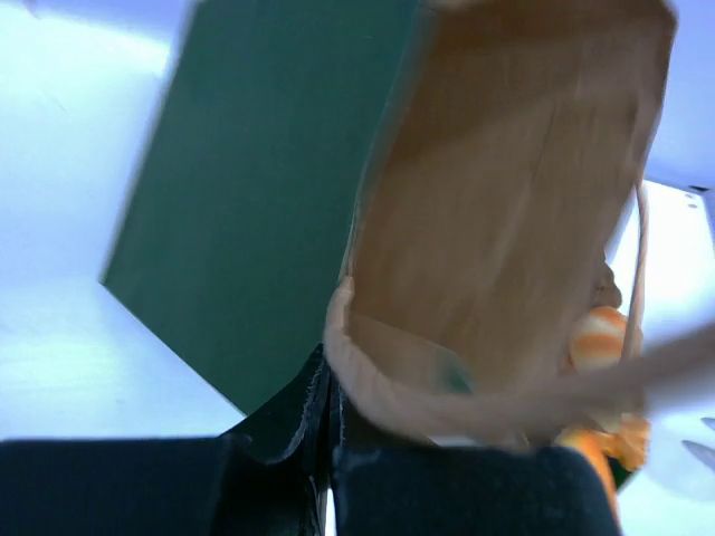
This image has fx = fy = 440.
distance camera to the bag @ (256, 189) = 19.3 centimetres
additional distance the point at (663, 132) beyond the point at (213, 394) = 27.4 centimetres
farther from lens, the point at (308, 103) or the point at (43, 276) = the point at (43, 276)
farther from lens, the point at (10, 240) or the point at (125, 51) = the point at (125, 51)
line length the point at (43, 276) to the bag @ (256, 189) = 22.1 centimetres
the point at (98, 408) range from camera = 30.7 centimetres
dist the point at (98, 408) to the point at (10, 240) = 13.4 centimetres
